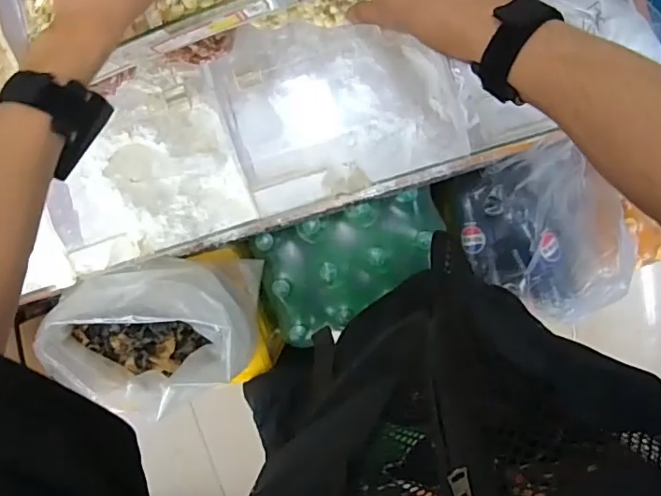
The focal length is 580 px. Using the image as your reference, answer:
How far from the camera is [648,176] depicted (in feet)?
0.846

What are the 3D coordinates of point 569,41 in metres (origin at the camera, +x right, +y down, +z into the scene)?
(0.132, -0.111, 0.280)

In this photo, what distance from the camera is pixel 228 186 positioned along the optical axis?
773mm

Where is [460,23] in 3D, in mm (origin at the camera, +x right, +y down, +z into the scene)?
(82, -138, 331)

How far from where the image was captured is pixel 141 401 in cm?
80.9

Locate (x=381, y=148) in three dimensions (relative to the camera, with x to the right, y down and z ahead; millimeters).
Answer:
(68, -131, 754)

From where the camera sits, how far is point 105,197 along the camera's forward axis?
764 mm

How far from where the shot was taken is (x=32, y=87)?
1.032ft

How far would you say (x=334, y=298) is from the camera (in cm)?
92.2

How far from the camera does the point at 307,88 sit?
2.440 feet

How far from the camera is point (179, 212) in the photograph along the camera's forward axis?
771 mm

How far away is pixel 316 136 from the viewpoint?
747 mm
